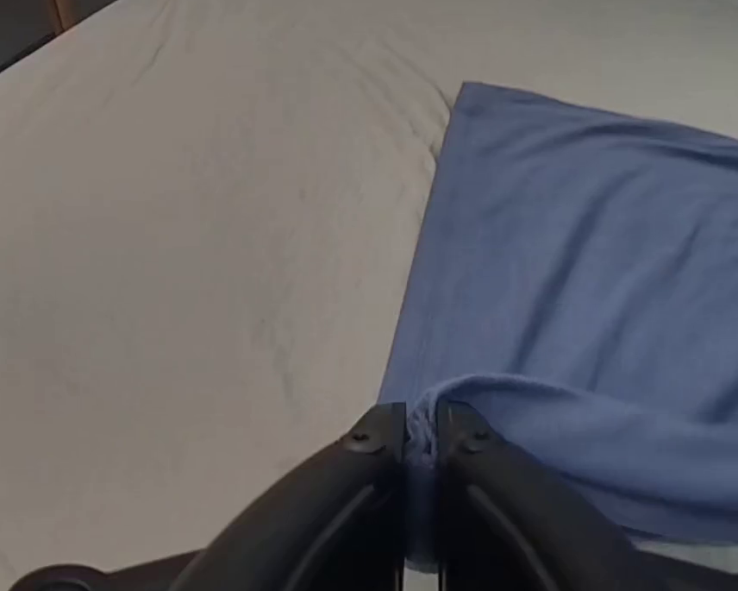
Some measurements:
Quick one: how much further out is the spot at pixel 718,183 than the spot at pixel 258,581? Roughly is fine.
=> 30 cm
Range to the spot at pixel 15,168? Roughly is fine.
=> 40 cm
Work out how far the spot at pixel 17,378 is from the spot at pixel 15,168. Roughly is fine.
=> 25 cm
please estimate depth for the spot at pixel 17,378
Roughly is fine.
=> 27 cm
depth of the spot at pixel 48,518
Roughly is fine.
=> 21 cm
Please report the distance between the lens and the spot at pixel 556,101. Roughly is fine.
=> 44 cm
camera to the spot at pixel 33,185 distance pls
Roughly is fine.
=> 38 cm
